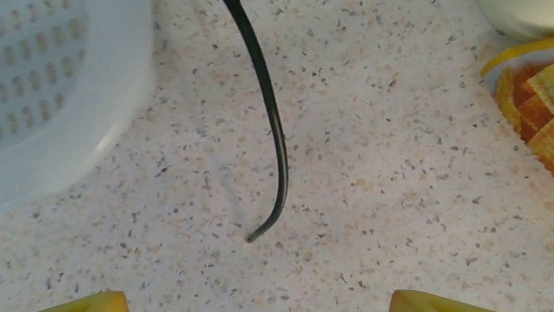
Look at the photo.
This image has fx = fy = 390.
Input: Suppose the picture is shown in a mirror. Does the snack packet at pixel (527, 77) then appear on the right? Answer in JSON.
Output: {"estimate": "no"}
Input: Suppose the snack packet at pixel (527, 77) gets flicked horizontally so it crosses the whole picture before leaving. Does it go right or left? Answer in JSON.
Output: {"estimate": "left"}
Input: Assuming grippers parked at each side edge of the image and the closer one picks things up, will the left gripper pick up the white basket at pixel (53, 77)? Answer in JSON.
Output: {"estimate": "yes"}
